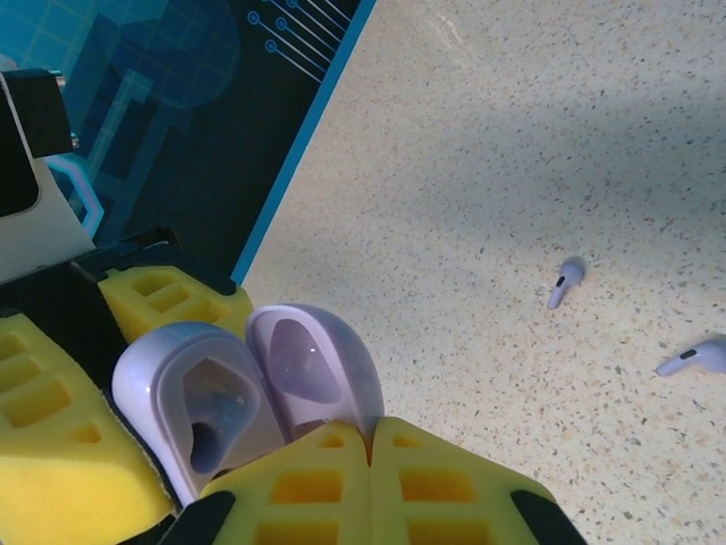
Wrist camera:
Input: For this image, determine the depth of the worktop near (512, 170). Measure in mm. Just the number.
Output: 358
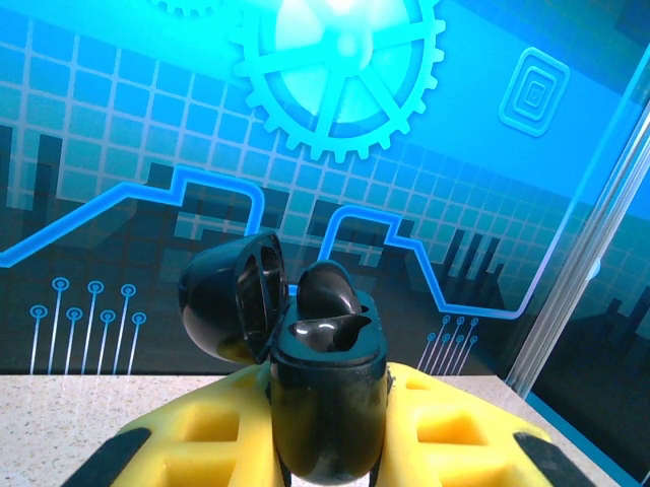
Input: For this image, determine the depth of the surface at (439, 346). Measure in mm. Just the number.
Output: 756
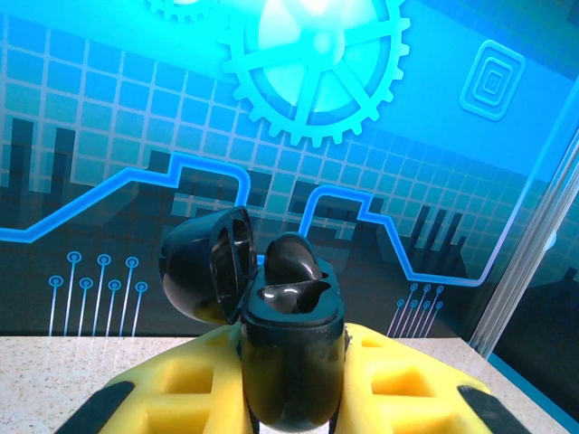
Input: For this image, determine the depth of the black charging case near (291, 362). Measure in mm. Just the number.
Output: 63
